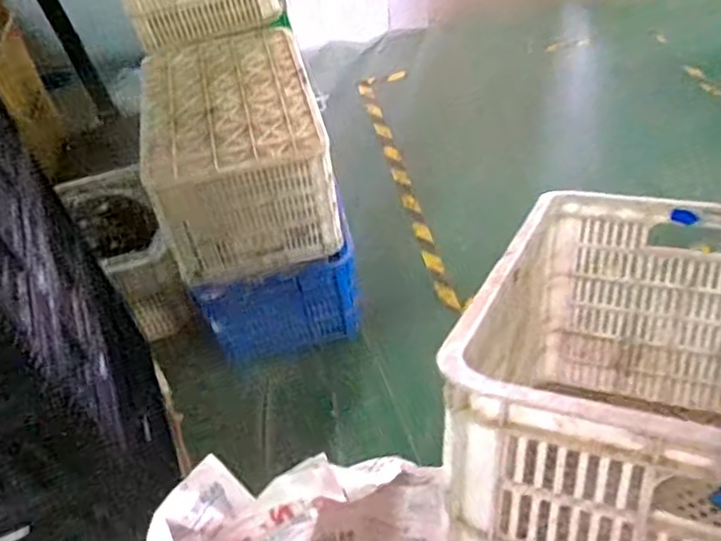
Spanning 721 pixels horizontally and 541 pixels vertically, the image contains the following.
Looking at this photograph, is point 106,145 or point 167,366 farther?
point 106,145

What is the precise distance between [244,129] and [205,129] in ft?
0.320

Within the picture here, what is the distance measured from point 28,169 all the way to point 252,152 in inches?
18.11

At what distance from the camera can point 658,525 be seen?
0.383 meters

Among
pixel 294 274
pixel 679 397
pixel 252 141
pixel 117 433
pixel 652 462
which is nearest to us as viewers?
pixel 652 462

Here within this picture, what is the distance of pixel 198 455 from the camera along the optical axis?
167.6 centimetres

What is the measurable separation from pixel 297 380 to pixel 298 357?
0.066m

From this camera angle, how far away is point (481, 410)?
0.411 meters

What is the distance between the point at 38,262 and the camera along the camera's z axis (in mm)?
903

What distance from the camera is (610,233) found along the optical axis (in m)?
0.902

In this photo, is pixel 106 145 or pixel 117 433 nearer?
pixel 117 433

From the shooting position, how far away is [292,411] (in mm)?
1694

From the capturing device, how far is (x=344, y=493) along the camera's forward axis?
0.541 metres

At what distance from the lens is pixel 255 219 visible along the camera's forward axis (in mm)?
1469

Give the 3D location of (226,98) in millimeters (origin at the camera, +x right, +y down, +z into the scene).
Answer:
(-328, -421, 1510)

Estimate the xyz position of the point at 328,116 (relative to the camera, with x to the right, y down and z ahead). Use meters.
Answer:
(-0.141, -0.689, 2.749)

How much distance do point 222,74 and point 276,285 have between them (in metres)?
0.561

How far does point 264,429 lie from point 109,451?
27.92 inches

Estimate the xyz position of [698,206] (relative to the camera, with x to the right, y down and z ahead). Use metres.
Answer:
(0.468, -0.088, 0.853)

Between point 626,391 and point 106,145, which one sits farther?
point 106,145

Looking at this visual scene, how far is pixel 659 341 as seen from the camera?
92.7cm

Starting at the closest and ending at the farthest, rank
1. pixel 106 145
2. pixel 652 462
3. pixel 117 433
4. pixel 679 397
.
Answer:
pixel 652 462, pixel 679 397, pixel 117 433, pixel 106 145

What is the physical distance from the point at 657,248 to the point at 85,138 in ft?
6.499
